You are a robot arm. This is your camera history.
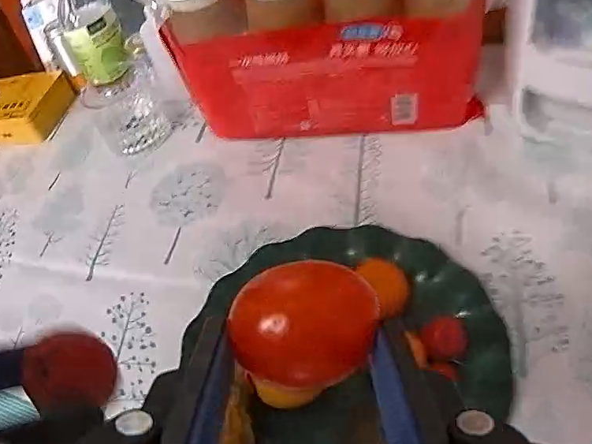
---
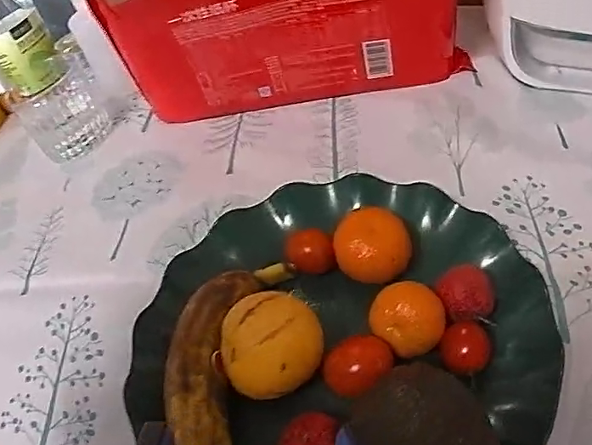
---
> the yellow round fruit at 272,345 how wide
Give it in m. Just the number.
0.052
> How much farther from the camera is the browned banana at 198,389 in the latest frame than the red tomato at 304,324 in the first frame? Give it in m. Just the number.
0.154
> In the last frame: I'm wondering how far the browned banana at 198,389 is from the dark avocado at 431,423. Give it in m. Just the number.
0.117
